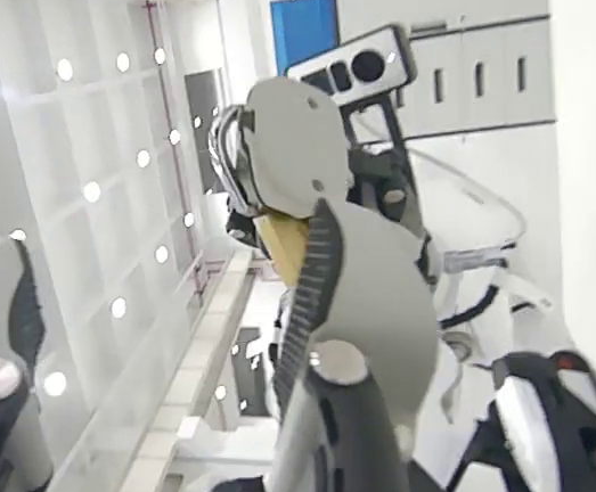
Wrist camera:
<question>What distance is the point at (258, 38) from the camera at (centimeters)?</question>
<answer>683.9 cm.</answer>
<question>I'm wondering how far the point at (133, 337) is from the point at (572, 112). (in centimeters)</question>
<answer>618.6 cm.</answer>
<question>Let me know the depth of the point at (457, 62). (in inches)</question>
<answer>79.0 in.</answer>
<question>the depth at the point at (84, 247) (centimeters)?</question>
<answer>561.6 cm.</answer>
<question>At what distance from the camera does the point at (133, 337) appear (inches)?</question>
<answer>247.2 in.</answer>
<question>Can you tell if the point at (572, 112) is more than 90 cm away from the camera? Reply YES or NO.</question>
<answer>NO.</answer>
